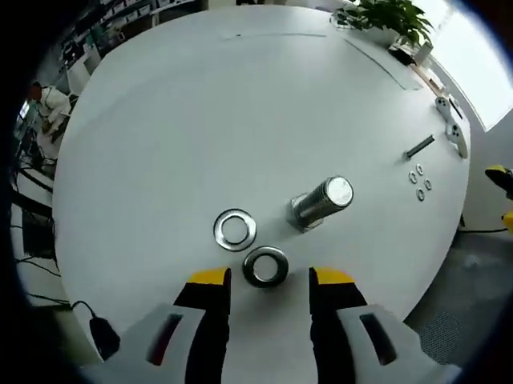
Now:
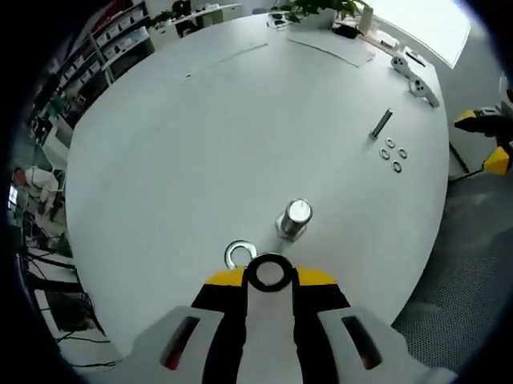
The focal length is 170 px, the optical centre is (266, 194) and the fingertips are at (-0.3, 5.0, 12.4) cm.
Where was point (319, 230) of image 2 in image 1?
[334, 228]
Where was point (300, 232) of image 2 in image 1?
[315, 223]
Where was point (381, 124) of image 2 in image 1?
[419, 147]
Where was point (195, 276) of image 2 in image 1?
[176, 239]
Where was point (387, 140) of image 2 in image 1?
[418, 166]
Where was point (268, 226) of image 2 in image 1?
[277, 206]
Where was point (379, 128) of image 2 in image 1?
[415, 150]
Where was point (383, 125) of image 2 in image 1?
[420, 149]
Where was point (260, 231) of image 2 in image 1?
[266, 208]
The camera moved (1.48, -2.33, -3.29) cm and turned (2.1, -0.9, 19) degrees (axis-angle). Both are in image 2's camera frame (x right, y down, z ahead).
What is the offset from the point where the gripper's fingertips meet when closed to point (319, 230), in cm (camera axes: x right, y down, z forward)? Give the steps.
Match in image 1: (334, 228)
Lens distortion: too large to triangulate
Depth by eye ≈ 17.8 cm
Right of the camera ≈ 5.8 cm
Down from the camera ≈ 3.9 cm
Offset = (right, down, depth) - fingertips = (5.8, 3.9, 17.8) - (-0.3, 5.0, 12.4) = (6.1, -1.1, 5.4) cm
Between the fingers? no
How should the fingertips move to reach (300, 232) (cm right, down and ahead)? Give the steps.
Match in image 1: (315, 223)
Lens distortion: small
With the camera's turn undone = (315, 223) rotated by (-2.1, 0.9, -19) degrees = (326, 211)
Parallax in x = 326 - 300 = 26 px
Pixels from centre = 326 - 266 = 60 px
Depth = (focal length × move right - pixels from centre × move ahead) / parallax = (170 × 1.48 - 60 × (-3.29)) / 26 = (251.6 - (-197.4)) / 26 = 449 / 26 = 17.3 cm
Right of the camera = (x - centre x) × depth / focal length = (300 - 266) × 17.3 / 170 = 3.5 cm
Down from the camera = (y - centre y) × depth / focal length = (232 - 194) × 17.3 / 170 = 3.9 cm
Offset = (right, down, depth) - fingertips = (3.5, 3.9, 17.3) - (-0.3, 5.0, 12.4) = (3.8, -1.1, 4.9) cm
Between the fingers? no
